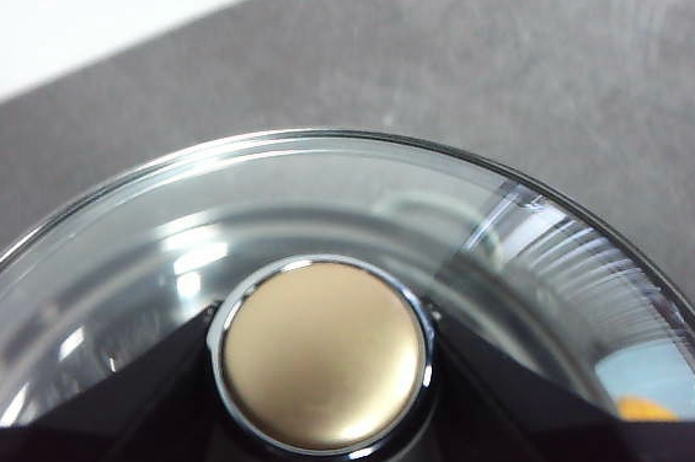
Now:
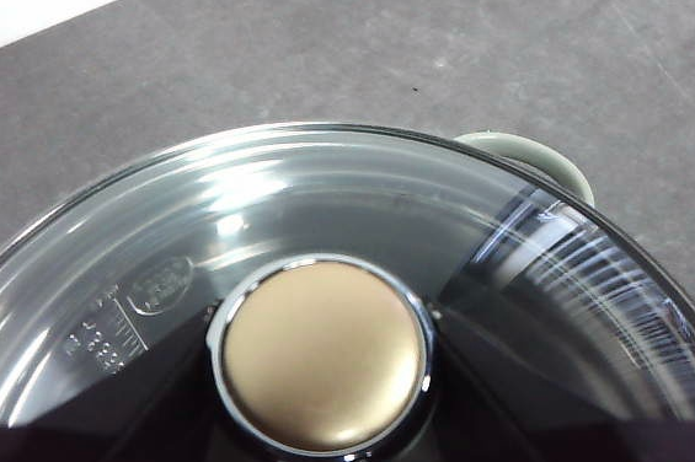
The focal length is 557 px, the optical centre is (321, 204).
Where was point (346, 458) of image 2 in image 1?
moved
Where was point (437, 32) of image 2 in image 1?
[385, 91]
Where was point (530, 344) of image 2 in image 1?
hidden
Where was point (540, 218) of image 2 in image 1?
moved
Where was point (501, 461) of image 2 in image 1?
on the gripper
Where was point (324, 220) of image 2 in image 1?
hidden
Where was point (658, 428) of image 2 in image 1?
on the gripper
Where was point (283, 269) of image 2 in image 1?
moved
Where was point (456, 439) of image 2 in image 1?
on the gripper
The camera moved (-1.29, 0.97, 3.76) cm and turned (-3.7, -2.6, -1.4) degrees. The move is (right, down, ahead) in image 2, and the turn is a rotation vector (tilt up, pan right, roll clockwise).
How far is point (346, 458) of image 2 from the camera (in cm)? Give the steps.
In image 1: it moved, so can't triangulate
Estimated depth ~ 8.9 cm
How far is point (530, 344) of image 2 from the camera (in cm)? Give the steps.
In image 1: hidden, so can't triangulate
Estimated depth ~ 16.1 cm
